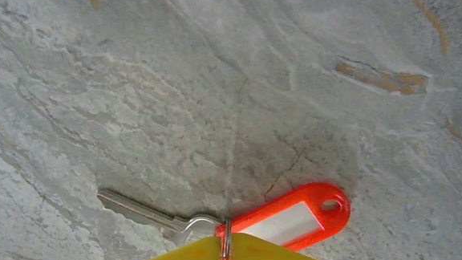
Question: I need the silver key at the red key tag. Do I move it left or right in the picture?
Answer: right

Question: Say the robot moves its gripper 3 cm forward in the direction it's pointing. Would the fingertips end up past where they'd be level with the red key tag? Write 1 for yes and 0 for no.
Answer: 1

